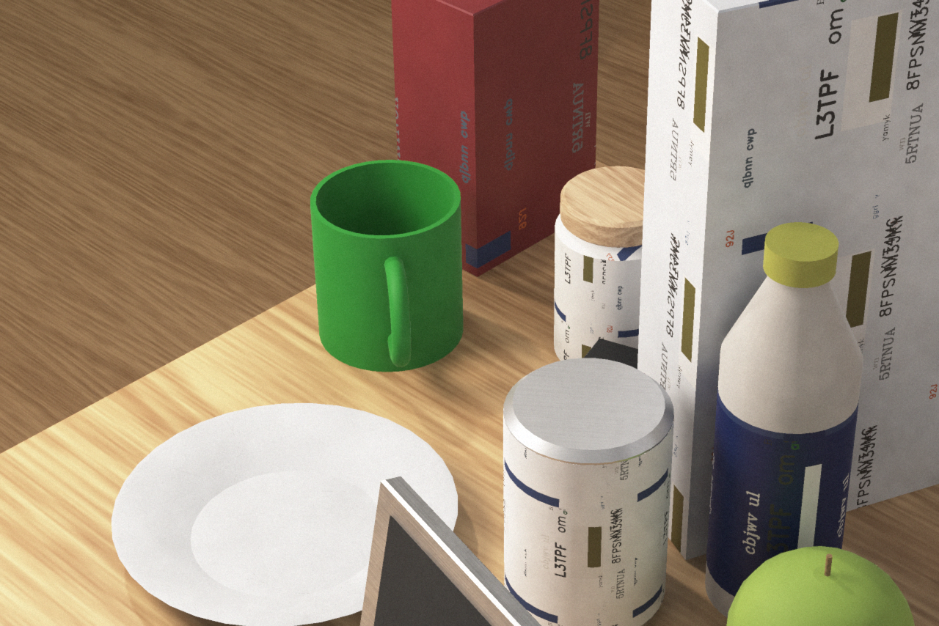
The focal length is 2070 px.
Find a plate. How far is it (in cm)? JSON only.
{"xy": [269, 512], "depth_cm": 100.1}
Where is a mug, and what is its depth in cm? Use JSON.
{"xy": [388, 276], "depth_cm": 104.6}
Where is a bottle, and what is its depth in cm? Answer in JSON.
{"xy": [783, 415], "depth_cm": 86.4}
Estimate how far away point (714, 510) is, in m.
0.921
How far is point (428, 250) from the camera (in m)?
1.065
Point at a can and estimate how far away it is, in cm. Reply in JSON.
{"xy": [587, 492], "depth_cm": 87.5}
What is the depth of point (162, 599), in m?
0.928
